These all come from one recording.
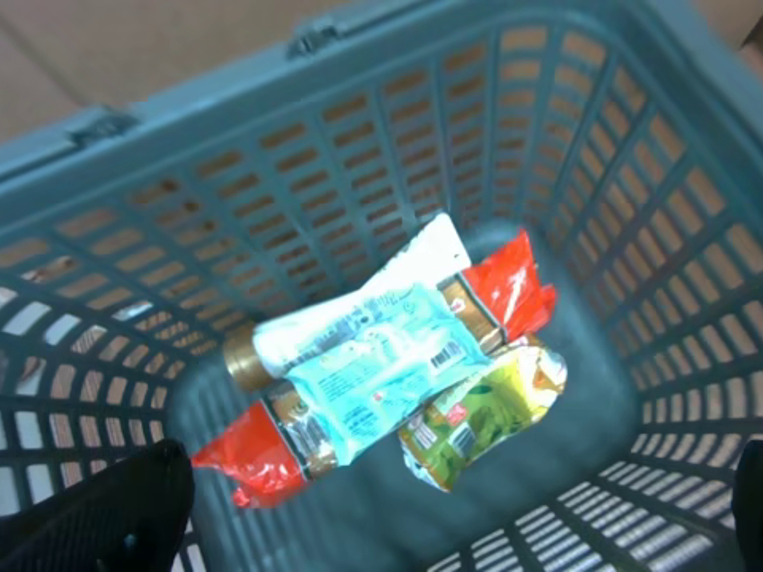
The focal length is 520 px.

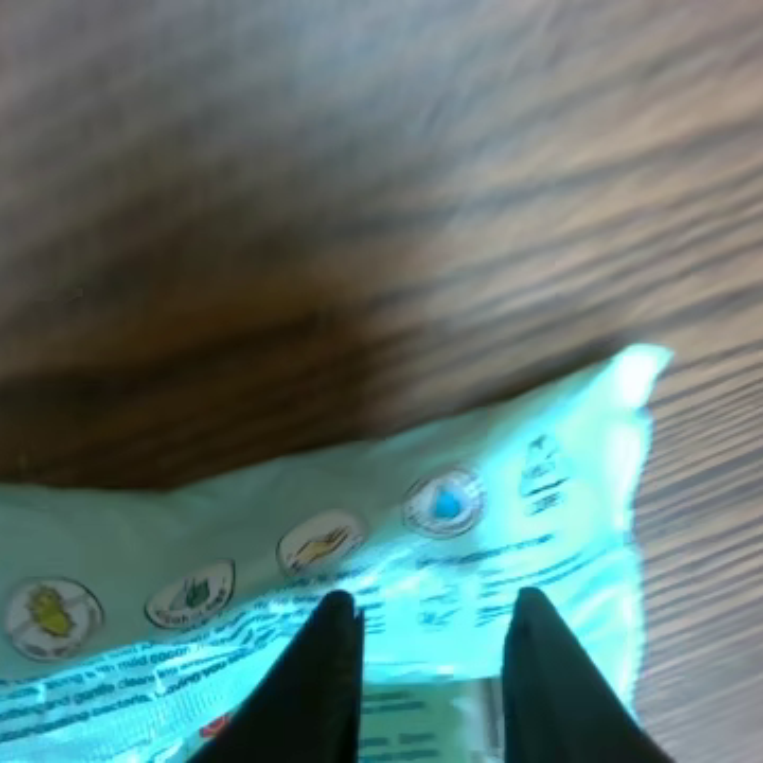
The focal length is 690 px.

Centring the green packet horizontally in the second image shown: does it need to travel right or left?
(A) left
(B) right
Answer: (B) right
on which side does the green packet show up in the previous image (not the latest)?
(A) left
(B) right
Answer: (B) right
